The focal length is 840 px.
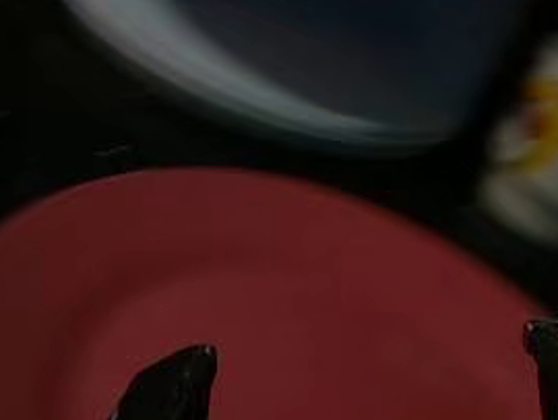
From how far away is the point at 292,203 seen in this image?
0.309m

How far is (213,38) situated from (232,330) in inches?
7.49

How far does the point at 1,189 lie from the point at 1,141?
3.2cm

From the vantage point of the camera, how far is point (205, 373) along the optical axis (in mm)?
101

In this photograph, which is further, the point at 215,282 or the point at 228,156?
the point at 228,156

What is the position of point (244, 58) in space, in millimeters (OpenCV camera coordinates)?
(-16, -71, 394)

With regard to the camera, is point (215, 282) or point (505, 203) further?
point (505, 203)

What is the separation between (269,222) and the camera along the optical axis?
0.297 meters

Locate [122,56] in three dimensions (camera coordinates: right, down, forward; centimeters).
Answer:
(-7.2, -7.1, 39.0)

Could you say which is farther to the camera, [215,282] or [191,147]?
[191,147]

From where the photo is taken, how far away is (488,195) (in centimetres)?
40.3

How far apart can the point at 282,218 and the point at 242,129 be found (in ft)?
0.290

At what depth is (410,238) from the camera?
315 millimetres

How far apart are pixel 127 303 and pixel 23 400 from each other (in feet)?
0.176

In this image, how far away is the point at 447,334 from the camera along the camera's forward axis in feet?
0.949

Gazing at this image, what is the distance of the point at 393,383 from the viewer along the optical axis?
259 mm

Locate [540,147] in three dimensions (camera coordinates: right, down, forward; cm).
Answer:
(11.8, -2.8, 37.3)

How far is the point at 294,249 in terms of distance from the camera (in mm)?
295

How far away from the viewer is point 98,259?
24.7 centimetres

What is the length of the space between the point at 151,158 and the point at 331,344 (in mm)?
113

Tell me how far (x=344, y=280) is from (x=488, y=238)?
0.107m
